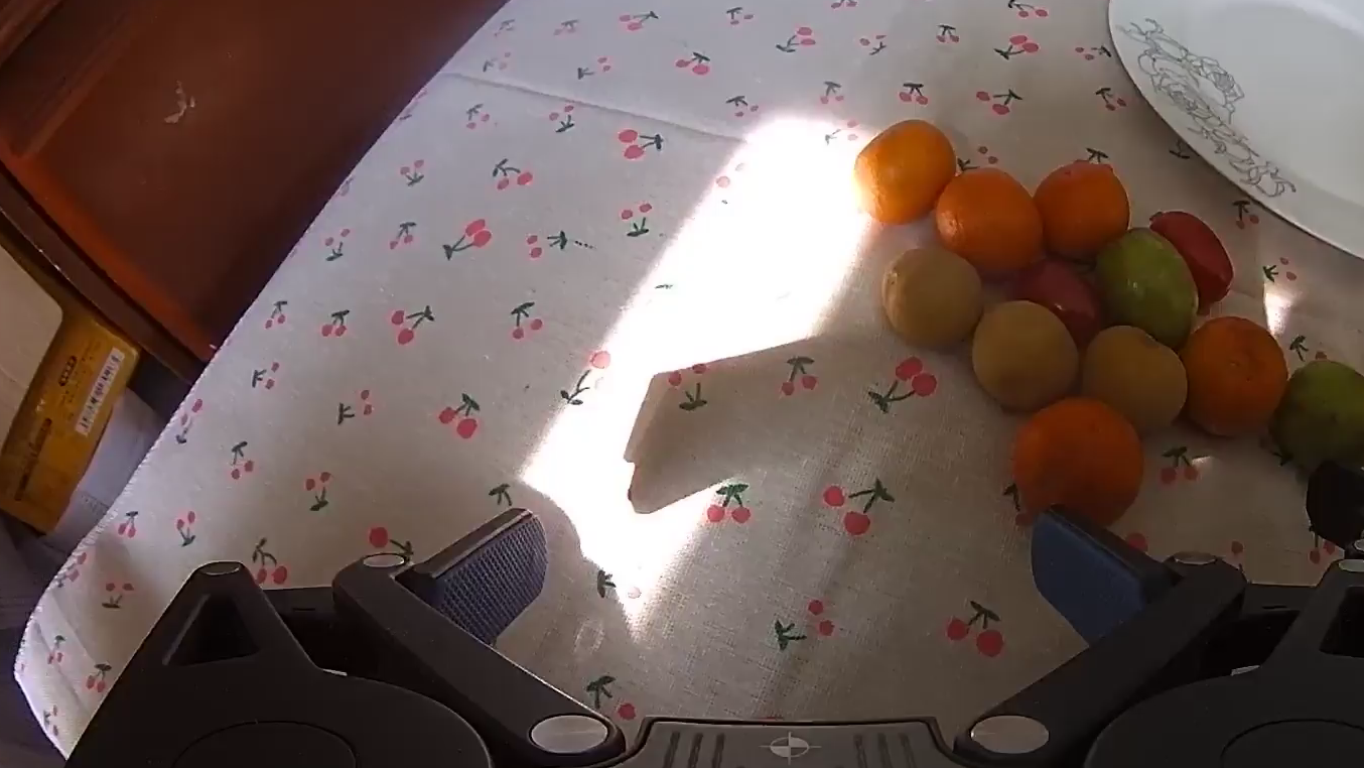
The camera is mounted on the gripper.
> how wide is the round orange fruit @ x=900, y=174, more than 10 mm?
yep
